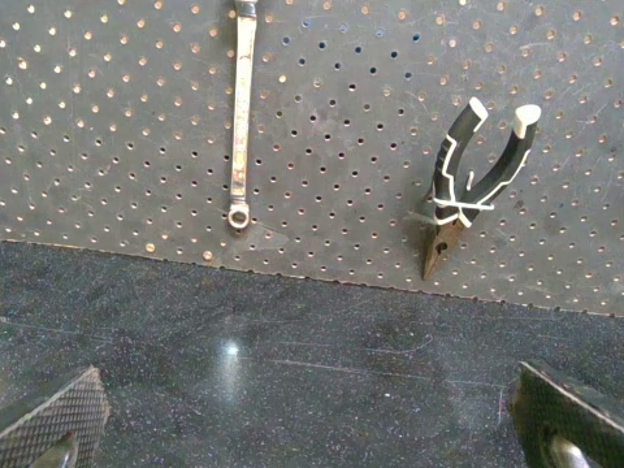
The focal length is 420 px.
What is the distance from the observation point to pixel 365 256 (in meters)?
0.37

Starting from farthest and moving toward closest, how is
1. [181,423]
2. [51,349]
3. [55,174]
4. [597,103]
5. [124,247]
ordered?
1. [124,247]
2. [55,174]
3. [597,103]
4. [51,349]
5. [181,423]

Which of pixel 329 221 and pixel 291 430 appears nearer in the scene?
pixel 291 430

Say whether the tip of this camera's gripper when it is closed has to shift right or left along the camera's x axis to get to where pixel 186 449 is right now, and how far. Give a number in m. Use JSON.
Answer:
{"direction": "left", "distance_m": 0.068}

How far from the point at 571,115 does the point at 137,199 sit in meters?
0.35

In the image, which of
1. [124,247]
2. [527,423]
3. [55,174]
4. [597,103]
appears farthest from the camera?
[124,247]

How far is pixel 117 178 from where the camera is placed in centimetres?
34.7

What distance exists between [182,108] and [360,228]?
0.567 ft

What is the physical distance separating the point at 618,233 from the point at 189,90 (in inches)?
14.46

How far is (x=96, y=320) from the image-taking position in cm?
30.8

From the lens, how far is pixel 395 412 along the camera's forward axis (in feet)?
0.90

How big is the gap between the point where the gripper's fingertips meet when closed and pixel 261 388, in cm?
19.3

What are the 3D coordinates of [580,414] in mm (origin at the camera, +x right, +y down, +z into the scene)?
(45, 31, 72)

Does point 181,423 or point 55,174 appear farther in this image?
point 55,174

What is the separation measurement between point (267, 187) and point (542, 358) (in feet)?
0.84

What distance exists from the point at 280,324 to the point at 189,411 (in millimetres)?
98

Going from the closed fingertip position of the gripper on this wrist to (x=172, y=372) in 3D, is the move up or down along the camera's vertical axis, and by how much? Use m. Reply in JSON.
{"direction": "down", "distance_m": 0.056}

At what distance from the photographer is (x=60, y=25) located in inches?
11.64

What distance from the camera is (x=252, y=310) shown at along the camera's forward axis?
0.34 meters

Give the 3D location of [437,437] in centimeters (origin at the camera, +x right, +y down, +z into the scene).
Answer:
(7.7, 12.6, 26.1)

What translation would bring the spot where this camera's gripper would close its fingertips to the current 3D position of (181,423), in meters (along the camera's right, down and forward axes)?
(-0.075, 0.076, 0.150)

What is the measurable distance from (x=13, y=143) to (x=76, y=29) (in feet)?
0.37

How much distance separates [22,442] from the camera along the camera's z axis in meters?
0.07

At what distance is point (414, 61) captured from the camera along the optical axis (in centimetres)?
30.2

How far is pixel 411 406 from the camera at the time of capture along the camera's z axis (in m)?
0.28

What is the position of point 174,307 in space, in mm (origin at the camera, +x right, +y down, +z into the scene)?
(-109, 58, 331)

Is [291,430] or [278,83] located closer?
[291,430]
